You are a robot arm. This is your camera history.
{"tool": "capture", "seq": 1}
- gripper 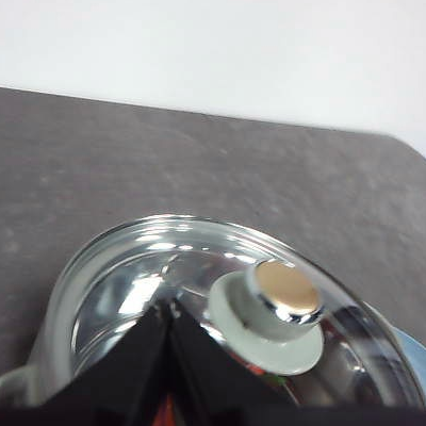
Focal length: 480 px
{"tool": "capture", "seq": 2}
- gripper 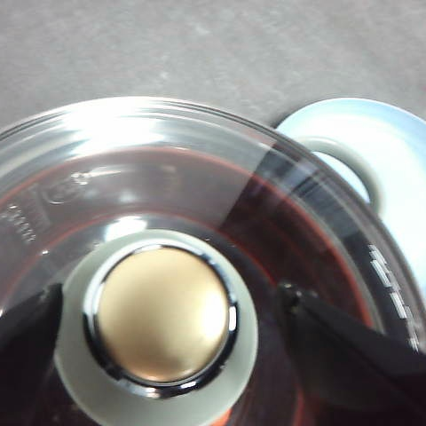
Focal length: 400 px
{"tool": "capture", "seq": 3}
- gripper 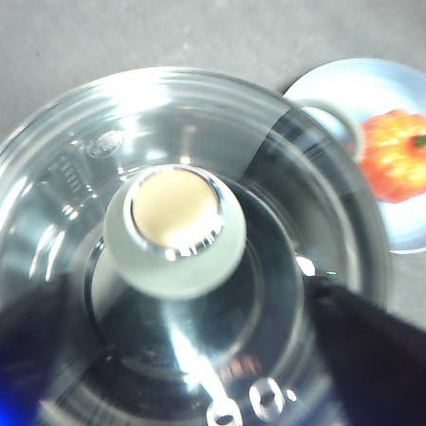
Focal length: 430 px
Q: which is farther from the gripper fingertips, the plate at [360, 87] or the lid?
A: the plate
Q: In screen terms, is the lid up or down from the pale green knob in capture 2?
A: up
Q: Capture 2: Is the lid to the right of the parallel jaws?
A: no
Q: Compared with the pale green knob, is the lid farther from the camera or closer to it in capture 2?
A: farther
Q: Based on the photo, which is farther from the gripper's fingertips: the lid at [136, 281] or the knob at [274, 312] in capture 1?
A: the lid
